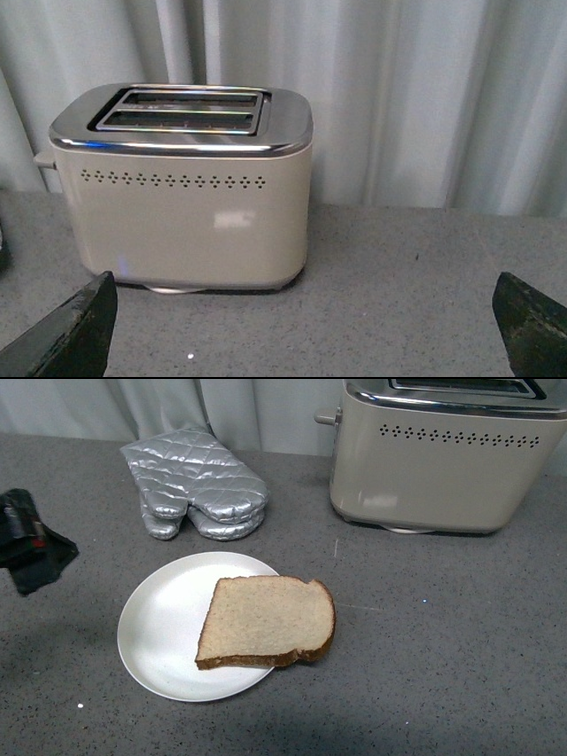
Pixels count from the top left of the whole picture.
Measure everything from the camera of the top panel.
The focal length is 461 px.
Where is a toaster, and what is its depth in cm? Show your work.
Position in the image: (183, 199)
Edge pixels: (62, 185), (309, 191)
Size in pixels = √((309 - 62)² + (191 - 185)²) = 247 px
Actual size ≈ 23.6 cm
Depth = focal length · actual size / size in pixels = 461 · 23.6 / 247 = 44.0 cm
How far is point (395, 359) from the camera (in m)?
0.419
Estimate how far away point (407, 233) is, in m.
0.587
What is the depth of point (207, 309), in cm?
47.6
